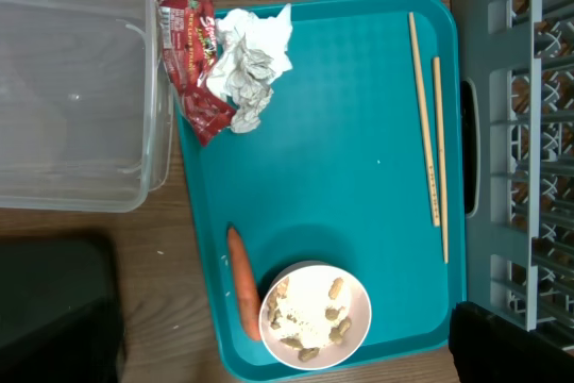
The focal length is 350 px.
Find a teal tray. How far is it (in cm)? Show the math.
Location: (313, 181)
Opposite edges: (191, 194), (461, 184)
Size in the image = sqrt((461 - 191)**2 + (194 - 184)**2) = 270 px
True size ~ 30.3 cm
Distance = focal length * true size / size in the image = 350 * 30.3 / 270 = 39.3 cm
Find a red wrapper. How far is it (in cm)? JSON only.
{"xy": [187, 15], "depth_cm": 31.1}
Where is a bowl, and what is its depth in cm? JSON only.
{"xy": [313, 270], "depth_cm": 38.9}
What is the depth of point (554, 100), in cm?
37.9
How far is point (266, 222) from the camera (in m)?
0.386
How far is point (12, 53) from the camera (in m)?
0.331
